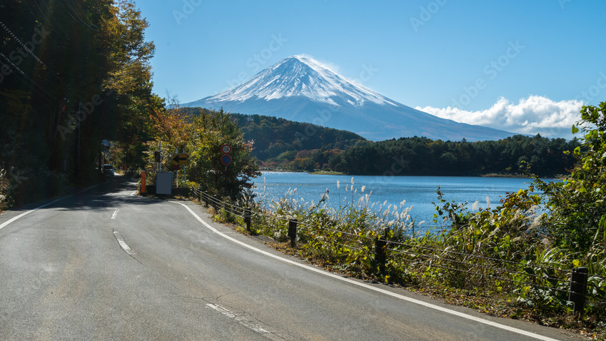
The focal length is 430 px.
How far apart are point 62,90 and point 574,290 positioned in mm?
34498

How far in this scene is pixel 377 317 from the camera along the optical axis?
543cm

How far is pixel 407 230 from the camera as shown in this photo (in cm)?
979

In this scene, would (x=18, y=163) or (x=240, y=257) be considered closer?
(x=240, y=257)

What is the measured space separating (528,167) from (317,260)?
192 inches

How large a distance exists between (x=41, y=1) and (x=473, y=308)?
30.9m

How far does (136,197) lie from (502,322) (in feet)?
75.9

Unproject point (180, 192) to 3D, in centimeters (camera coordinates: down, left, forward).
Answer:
(136, 736, 2557)

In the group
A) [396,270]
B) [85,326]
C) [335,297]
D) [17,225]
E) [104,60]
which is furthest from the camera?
[104,60]

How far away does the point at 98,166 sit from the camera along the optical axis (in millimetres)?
50168

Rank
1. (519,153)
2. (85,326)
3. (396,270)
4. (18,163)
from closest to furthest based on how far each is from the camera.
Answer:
(85,326)
(396,270)
(18,163)
(519,153)

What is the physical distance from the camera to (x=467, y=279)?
739cm

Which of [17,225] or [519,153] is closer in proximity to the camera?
[17,225]

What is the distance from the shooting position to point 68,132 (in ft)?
121

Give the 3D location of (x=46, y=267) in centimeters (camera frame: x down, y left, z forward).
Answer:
(164, 433, 704)

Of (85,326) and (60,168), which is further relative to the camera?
(60,168)

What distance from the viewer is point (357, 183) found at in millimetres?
64134

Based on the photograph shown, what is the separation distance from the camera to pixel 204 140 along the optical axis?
23374 millimetres

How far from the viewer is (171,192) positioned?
2558 cm

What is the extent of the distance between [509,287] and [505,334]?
2.02 m

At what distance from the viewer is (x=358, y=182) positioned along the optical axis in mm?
67349

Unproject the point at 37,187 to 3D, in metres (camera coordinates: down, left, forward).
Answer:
(0.88, 13.98, 22.06)

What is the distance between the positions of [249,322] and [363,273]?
138 inches
